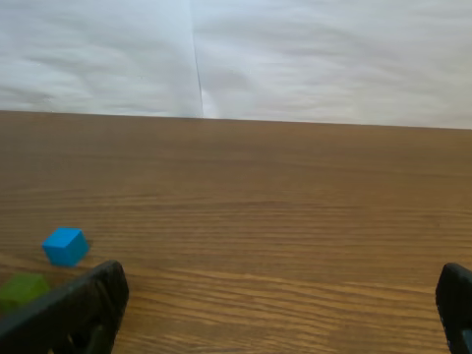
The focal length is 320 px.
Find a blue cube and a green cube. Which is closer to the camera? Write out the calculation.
Blue cube: at (64, 247), depth ≈ 31.5 cm
Green cube: at (22, 289), depth ≈ 26.6 cm
Compare the depths: 26.6 < 31.5
Closer to the camera: green cube
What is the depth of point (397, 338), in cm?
26.0
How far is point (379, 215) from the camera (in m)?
0.39
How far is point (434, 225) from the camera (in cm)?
37.7
